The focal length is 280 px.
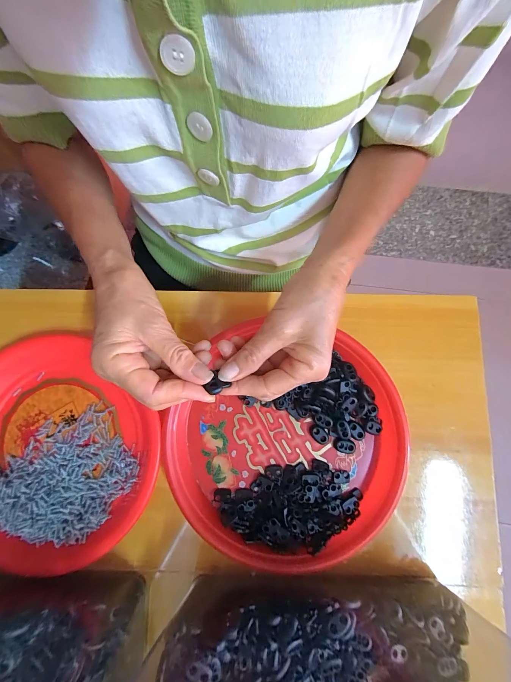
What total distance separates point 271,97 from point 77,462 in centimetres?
36.0

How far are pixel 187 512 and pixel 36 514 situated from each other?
6.05 inches

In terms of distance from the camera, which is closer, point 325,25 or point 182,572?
point 325,25

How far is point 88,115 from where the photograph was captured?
0.183 m

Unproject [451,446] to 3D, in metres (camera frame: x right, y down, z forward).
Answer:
(0.247, 0.133, 0.355)

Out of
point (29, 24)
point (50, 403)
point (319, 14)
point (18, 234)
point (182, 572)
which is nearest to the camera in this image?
point (319, 14)

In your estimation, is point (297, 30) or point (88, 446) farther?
point (88, 446)

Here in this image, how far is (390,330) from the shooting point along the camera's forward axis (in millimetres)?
460

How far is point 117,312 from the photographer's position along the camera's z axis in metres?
0.203

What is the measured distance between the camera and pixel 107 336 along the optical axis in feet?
0.654

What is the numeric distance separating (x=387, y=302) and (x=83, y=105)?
438 mm

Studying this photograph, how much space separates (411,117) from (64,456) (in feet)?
1.492

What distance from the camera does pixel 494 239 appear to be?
34.76 inches

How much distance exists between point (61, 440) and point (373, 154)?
438 mm

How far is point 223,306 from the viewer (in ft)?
1.110

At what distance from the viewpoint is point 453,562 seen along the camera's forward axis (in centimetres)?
32.3

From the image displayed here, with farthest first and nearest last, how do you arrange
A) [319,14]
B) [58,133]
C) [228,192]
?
[58,133] > [228,192] > [319,14]

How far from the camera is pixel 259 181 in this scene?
0.712 ft

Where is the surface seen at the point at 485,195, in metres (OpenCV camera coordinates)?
(0.724, -0.458, 0.886)

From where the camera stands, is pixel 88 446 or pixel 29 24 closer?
pixel 29 24

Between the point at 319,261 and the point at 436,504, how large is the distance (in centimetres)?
35.5

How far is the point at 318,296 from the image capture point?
0.206 meters

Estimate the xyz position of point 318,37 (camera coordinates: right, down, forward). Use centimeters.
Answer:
(3.0, -14.7, 13.6)
